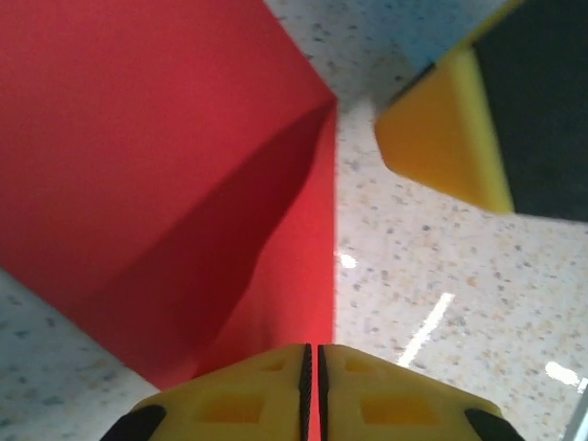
Camera distance of the spot at (536, 220)?

18.8 cm

Camera distance of the spot at (340, 131)?

13.6 cm

Camera distance of the spot at (553, 264)?

19.6 cm

Camera distance of the spot at (252, 248)?

12.3 cm

Camera distance of the spot at (245, 364)?

7.9 cm

Camera distance of the spot at (247, 66)?

12.1 cm

